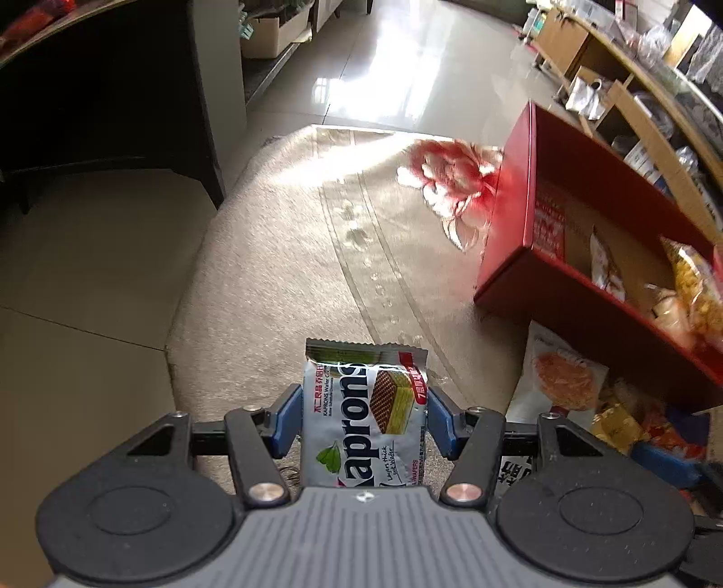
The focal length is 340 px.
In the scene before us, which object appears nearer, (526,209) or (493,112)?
(526,209)

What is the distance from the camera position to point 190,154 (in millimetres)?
374

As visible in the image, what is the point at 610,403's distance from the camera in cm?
19.0

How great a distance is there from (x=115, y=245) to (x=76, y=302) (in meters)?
0.120

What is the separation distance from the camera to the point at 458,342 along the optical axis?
0.197 meters

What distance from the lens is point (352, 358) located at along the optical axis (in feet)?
0.474

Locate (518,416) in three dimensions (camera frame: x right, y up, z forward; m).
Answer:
(0.087, -0.057, 0.170)

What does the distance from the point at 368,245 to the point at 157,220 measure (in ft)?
1.516

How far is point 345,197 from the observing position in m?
0.223

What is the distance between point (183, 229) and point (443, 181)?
1.419 ft

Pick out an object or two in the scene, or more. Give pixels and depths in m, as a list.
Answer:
- tablecloth (280, 253): 0.201 m

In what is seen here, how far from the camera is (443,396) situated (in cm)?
12.8

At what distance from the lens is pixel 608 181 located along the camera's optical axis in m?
0.237

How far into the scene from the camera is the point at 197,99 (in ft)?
0.956

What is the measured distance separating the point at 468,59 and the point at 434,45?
142 millimetres

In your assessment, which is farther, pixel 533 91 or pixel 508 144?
pixel 533 91

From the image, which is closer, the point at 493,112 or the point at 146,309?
the point at 146,309

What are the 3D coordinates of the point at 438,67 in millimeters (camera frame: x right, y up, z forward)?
(244, 823, 881)
